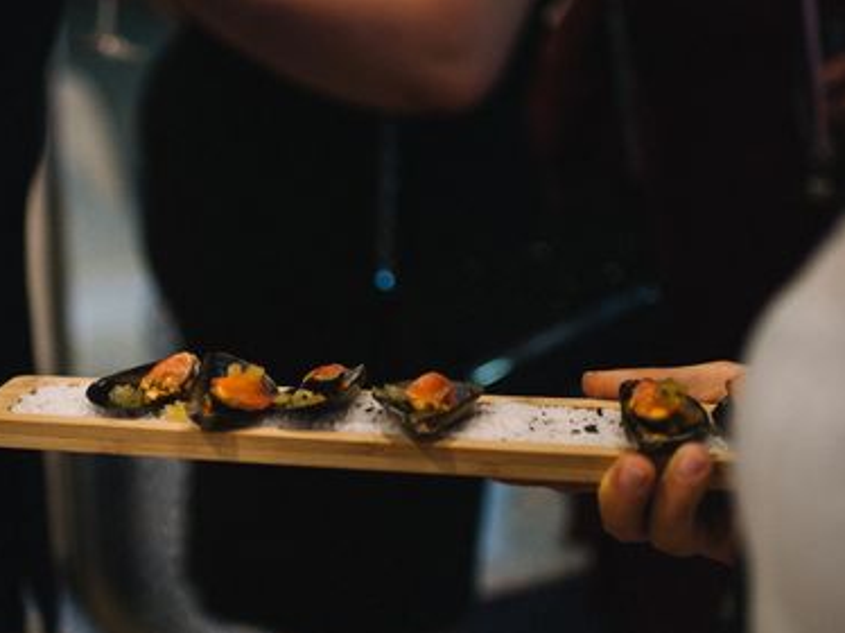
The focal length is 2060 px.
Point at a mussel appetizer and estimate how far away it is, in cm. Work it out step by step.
Pixel: (428, 403)
Edge pixels: (378, 401), (475, 401)
Apparent size = 475 - 378 = 97 px
Physical size ~ 4.9 cm
Depth = focal length * physical size / apparent size = 2060 * 4.9 / 97 = 104.1 cm
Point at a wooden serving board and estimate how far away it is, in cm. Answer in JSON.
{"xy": [337, 444], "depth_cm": 103.9}
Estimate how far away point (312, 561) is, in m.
1.49
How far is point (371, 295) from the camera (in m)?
1.38
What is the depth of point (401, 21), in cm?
131.1
